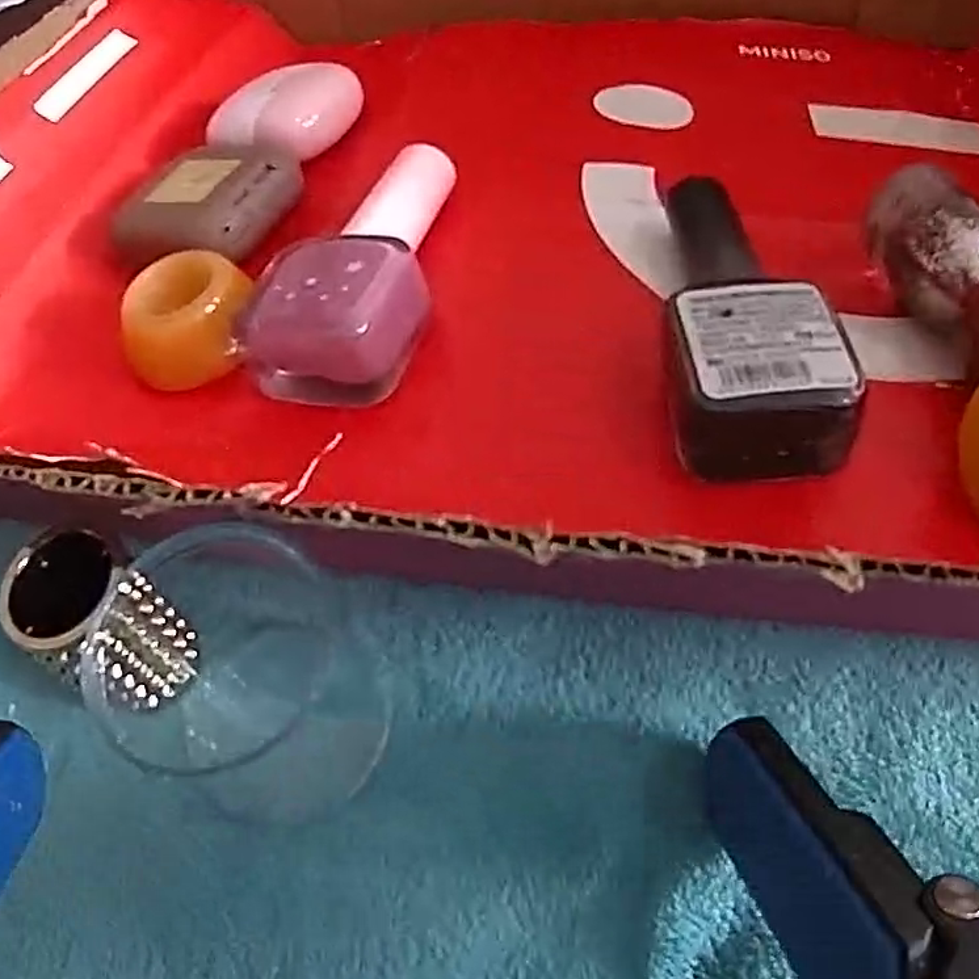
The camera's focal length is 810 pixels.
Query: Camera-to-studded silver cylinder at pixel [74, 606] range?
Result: Roughly 12.8 centimetres.
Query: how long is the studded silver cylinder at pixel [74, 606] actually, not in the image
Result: That's around 3.8 centimetres.
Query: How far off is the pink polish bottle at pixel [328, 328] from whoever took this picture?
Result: Around 15.8 centimetres.
